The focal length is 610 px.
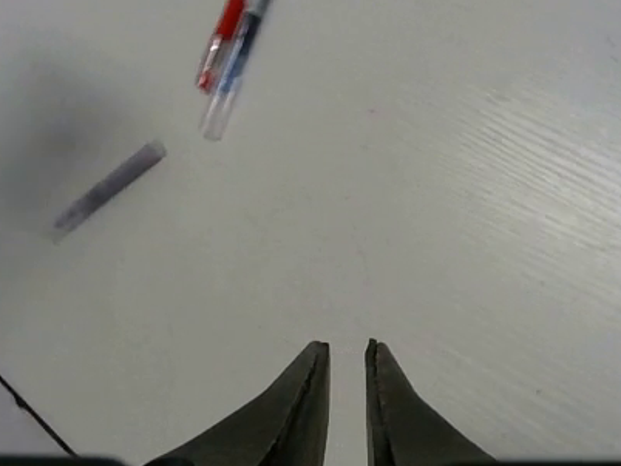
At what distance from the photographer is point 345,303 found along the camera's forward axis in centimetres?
34.5

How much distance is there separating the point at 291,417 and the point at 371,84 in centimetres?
29.7

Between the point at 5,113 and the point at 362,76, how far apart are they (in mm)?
325

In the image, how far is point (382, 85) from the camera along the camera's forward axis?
1.185ft

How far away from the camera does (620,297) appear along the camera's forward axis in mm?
274

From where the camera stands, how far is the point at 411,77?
35.3 cm

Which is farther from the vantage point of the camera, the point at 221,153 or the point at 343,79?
the point at 221,153

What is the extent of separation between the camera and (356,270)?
346mm

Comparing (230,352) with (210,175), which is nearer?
(230,352)

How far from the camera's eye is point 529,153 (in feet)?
1.02

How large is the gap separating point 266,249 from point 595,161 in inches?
7.67

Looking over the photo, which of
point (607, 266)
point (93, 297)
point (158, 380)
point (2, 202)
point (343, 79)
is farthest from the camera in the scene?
point (2, 202)

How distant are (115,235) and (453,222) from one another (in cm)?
24.7

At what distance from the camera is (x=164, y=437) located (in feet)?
1.28

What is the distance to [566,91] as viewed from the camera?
0.31 m

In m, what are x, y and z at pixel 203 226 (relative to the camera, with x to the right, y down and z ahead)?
(-0.069, -0.004, 0.407)

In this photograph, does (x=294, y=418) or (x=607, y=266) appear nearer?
(x=294, y=418)

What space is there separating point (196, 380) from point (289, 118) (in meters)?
0.17

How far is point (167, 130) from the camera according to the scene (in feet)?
1.44

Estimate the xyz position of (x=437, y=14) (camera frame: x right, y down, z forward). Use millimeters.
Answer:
(74, -125, 353)

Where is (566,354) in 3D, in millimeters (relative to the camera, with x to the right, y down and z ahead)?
(125, 59, 280)

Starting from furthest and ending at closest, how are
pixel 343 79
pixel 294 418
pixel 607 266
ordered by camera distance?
pixel 343 79 > pixel 607 266 > pixel 294 418
